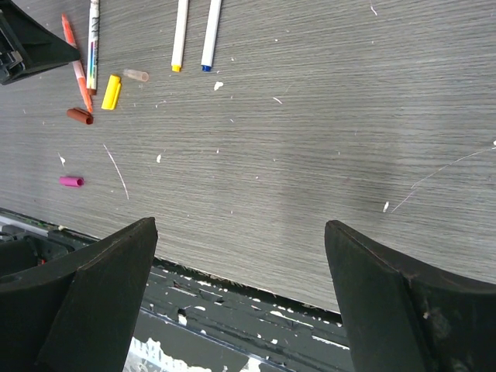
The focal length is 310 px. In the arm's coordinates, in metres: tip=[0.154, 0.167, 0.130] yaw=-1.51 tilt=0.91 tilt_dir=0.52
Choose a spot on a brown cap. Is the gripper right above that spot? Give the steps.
Brown cap: pixel (78, 114)
Where the gripper would land: (315, 199)
Gap right in the image ≈ -0.308 m
Gap up in the image ≈ 0.095 m
Image right, in the arm's axes = (cos(yaw), sin(yaw)) = (cos(-1.51), sin(-1.51)) = (0.061, -0.998)
Image up, in the arm's axes = (-sin(yaw), cos(yaw)) = (0.998, 0.061)
Move = gap right · image right + gap up · image up = -0.308 · (0.061, -0.998) + 0.095 · (0.998, 0.061) = (0.076, 0.313) m
Target = tip + move = (0.154, 0.167) + (0.076, 0.313) = (0.230, 0.480) m
Distance to move = √(0.076² + 0.313²) = 0.322 m
Lined up (within 0.02 m)? 0.322 ≥ 0.02, so no
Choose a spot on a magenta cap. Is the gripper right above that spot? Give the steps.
Magenta cap: pixel (67, 181)
Where the gripper would land: (315, 199)
Gap right in the image ≈ -0.341 m
Gap up in the image ≈ 0.007 m
Image right, in the arm's axes = (cos(yaw), sin(yaw)) = (cos(-1.51), sin(-1.51)) = (0.061, -0.998)
Image up, in the arm's axes = (-sin(yaw), cos(yaw)) = (0.998, 0.061)
Move = gap right · image right + gap up · image up = -0.341 · (0.061, -0.998) + 0.007 · (0.998, 0.061) = (-0.014, 0.341) m
Target = tip + move = (0.154, 0.167) + (-0.014, 0.341) = (0.140, 0.508) m
Distance to move = √((-0.014)² + 0.341²) = 0.341 m
Lined up (within 0.02 m)? 0.341 ≥ 0.02, so no
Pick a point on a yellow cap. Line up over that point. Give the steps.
Yellow cap: pixel (109, 104)
Where the gripper would land: (315, 199)
Gap right in the image ≈ -0.245 m
Gap up in the image ≈ 0.101 m
Image right, in the arm's axes = (cos(yaw), sin(yaw)) = (cos(-1.51), sin(-1.51)) = (0.061, -0.998)
Image up, in the arm's axes = (-sin(yaw), cos(yaw)) = (0.998, 0.061)
Move = gap right · image right + gap up · image up = -0.245 · (0.061, -0.998) + 0.101 · (0.998, 0.061) = (0.086, 0.251) m
Target = tip + move = (0.154, 0.167) + (0.086, 0.251) = (0.240, 0.418) m
Distance to move = √(0.086² + 0.251²) = 0.265 m
Lined up before moving (within 0.02 m)? 0.265 ≥ 0.02, so no
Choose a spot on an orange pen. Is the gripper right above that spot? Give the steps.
Orange pen: pixel (67, 32)
Where the gripper would land: (315, 199)
Gap right in the image ≈ -0.323 m
Gap up in the image ≈ 0.199 m
Image right, in the arm's axes = (cos(yaw), sin(yaw)) = (cos(-1.51), sin(-1.51)) = (0.061, -0.998)
Image up, in the arm's axes = (-sin(yaw), cos(yaw)) = (0.998, 0.061)
Move = gap right · image right + gap up · image up = -0.323 · (0.061, -0.998) + 0.199 · (0.998, 0.061) = (0.179, 0.334) m
Target = tip + move = (0.154, 0.167) + (0.179, 0.334) = (0.333, 0.501) m
Distance to move = √(0.179² + 0.334²) = 0.379 m
Lined up (within 0.02 m)? 0.379 ≥ 0.02, so no
